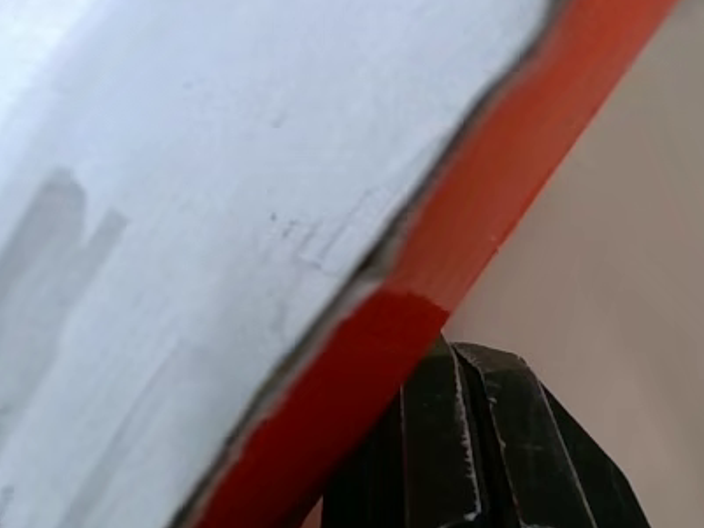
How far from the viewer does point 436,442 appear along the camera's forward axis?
63 mm

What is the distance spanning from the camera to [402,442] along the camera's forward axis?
0.204 ft

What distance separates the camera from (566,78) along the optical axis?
0.071 metres

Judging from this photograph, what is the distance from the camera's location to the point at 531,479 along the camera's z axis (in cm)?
6.2

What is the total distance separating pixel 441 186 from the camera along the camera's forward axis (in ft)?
0.211

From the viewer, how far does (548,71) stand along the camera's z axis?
2.64 inches

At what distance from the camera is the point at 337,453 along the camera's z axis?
0.204ft

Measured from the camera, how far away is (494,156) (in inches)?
2.71

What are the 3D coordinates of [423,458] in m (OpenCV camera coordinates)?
(0.007, 0.018, 0.062)

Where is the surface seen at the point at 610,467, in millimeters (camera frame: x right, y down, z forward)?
(25, 20, 65)

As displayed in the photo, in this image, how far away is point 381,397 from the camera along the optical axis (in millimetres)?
64
